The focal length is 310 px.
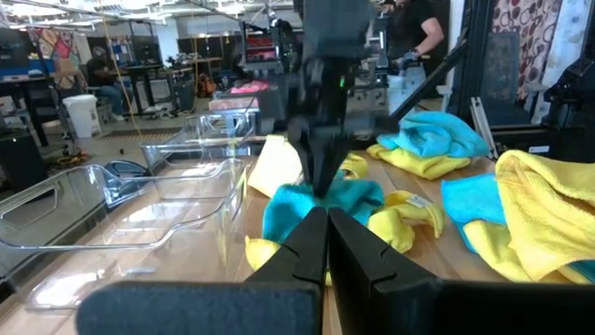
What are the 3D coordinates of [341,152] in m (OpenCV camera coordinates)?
(0.051, -0.017, 0.354)

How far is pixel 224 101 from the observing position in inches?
70.77

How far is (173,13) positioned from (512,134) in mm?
5051

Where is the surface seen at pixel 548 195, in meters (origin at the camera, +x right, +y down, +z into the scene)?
(0.249, 0.028, 0.297)

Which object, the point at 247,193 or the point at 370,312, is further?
the point at 247,193

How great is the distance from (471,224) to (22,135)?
356.7 cm

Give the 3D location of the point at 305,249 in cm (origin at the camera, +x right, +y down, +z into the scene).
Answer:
(0.2, 1.9, 7.2)

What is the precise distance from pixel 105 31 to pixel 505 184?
5435mm

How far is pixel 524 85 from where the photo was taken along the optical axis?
8.247ft

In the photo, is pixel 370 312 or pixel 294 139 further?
pixel 294 139

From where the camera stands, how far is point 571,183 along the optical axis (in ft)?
1.044

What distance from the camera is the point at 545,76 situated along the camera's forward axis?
232.2cm

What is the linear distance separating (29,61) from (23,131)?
1.512 m

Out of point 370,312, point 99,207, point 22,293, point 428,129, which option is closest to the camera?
point 370,312

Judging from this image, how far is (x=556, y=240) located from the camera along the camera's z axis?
0.910ft

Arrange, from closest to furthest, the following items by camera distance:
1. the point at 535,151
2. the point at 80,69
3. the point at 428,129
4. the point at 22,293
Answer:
the point at 22,293 → the point at 428,129 → the point at 535,151 → the point at 80,69

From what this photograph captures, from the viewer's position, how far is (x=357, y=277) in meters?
0.067

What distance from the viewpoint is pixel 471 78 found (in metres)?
0.682

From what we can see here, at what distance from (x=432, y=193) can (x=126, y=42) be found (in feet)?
17.160

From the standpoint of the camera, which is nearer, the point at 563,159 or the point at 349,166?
the point at 349,166

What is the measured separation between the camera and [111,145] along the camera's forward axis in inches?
164.17

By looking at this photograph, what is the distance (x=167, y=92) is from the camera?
15.900ft

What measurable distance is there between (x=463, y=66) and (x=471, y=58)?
2.3 cm
